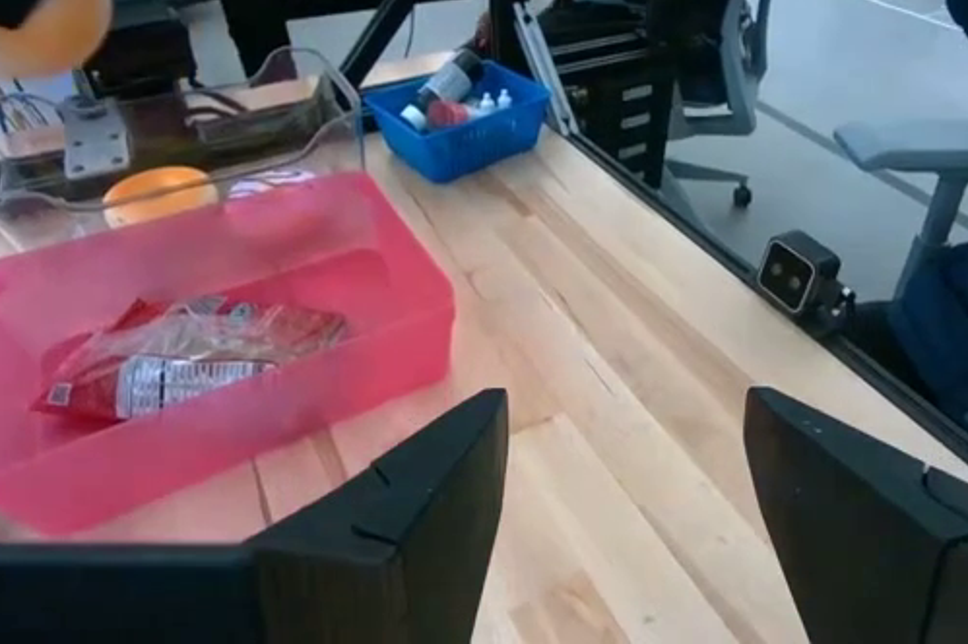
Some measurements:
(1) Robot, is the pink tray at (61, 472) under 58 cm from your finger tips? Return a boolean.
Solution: true
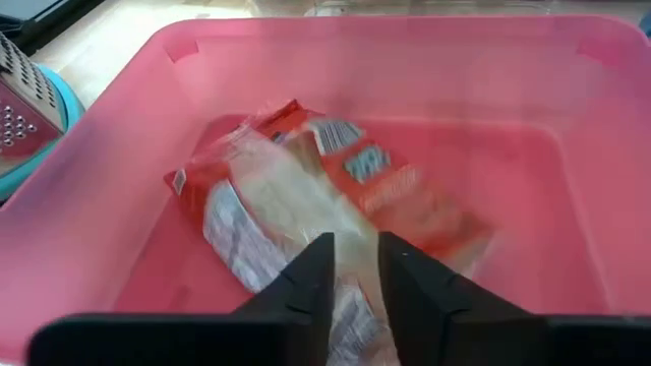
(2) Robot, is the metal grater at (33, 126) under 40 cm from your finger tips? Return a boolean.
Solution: true
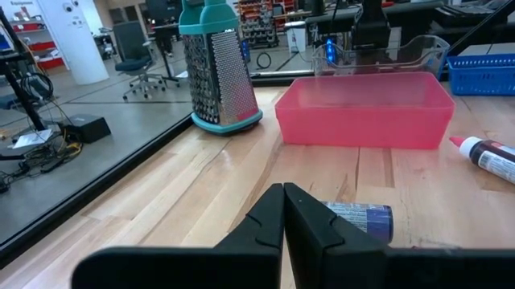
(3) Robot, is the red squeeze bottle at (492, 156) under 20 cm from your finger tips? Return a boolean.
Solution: false
